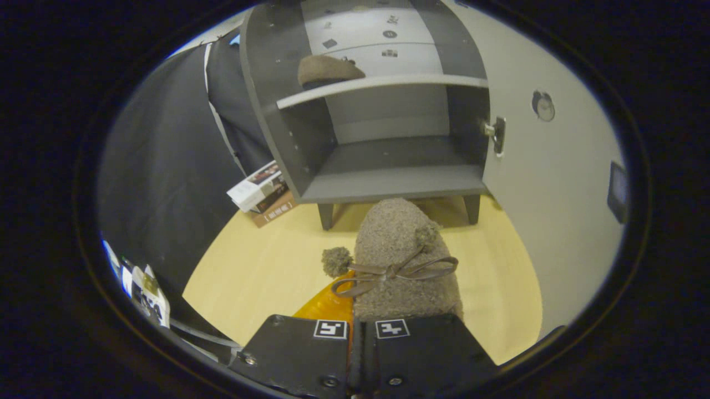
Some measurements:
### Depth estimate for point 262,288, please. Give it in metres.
0.288 metres

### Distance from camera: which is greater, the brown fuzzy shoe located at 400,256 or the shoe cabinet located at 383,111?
the shoe cabinet

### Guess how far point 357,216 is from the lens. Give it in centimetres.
41.9 centimetres

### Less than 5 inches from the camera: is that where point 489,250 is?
nope

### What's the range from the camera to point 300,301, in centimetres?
26.1 centimetres

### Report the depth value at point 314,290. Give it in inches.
10.9 inches

